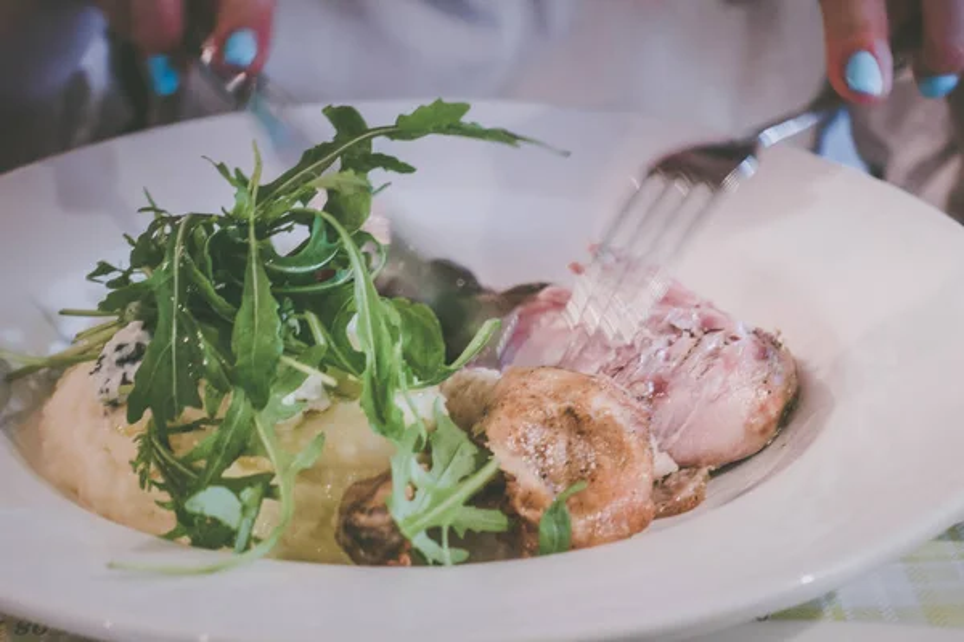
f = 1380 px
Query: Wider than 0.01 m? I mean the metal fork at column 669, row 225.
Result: yes
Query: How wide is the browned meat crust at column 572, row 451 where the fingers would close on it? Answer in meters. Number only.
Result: 0.05
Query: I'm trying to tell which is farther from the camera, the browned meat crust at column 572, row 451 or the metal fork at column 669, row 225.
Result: metal fork
